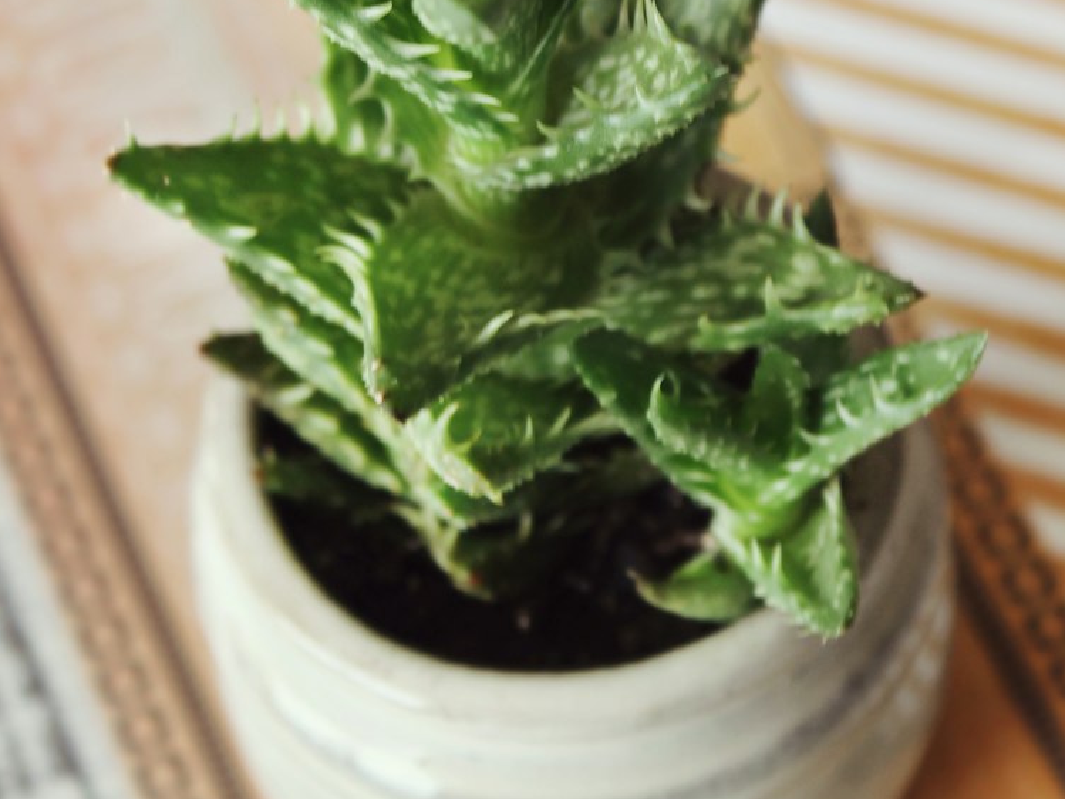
[INFO] the pot rim at <495, 685> distance from lens: 31.9 centimeters
